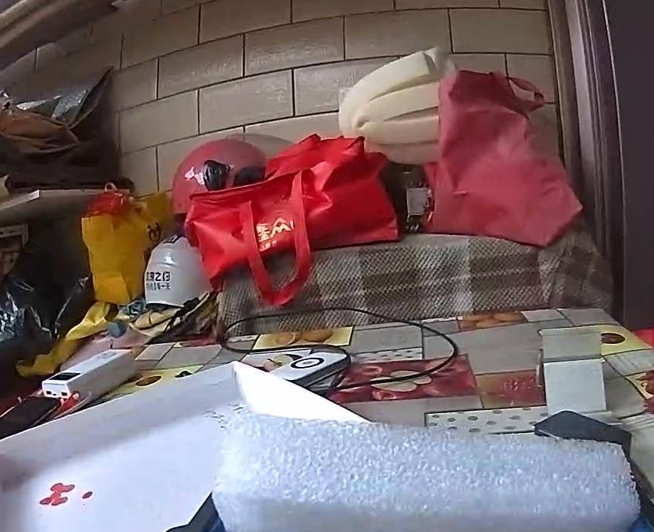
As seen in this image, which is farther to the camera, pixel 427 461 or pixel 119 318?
pixel 119 318

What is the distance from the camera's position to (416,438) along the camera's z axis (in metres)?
0.088

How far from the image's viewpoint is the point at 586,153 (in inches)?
32.42

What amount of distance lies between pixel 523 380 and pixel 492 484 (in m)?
0.421

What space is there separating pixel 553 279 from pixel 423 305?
234 millimetres

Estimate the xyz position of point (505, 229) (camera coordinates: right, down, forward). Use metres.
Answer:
(0.294, -0.066, 0.753)

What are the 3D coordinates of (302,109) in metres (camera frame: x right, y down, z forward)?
(-0.077, -0.405, 1.183)

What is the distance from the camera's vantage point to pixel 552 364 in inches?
14.77

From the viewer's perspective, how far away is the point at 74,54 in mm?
1298

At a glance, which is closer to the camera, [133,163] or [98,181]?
[98,181]

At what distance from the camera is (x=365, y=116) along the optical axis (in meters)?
0.907

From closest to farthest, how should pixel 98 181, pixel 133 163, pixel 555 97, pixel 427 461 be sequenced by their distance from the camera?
1. pixel 427 461
2. pixel 555 97
3. pixel 98 181
4. pixel 133 163

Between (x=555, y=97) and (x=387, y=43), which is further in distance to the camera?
(x=387, y=43)

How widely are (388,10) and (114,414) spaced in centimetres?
111.8

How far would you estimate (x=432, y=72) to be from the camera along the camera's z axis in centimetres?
83.7

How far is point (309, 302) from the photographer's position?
2.861 feet

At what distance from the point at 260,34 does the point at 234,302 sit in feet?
2.456

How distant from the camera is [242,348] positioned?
723 mm

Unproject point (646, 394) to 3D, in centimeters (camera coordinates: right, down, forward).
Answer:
(29.7, 11.3, 35.8)

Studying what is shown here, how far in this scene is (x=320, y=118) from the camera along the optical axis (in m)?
1.176

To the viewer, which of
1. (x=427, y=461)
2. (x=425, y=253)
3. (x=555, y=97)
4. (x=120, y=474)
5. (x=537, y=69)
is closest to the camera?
(x=427, y=461)

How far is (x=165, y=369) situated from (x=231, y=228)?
0.313 m

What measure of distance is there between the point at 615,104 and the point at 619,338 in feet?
1.522
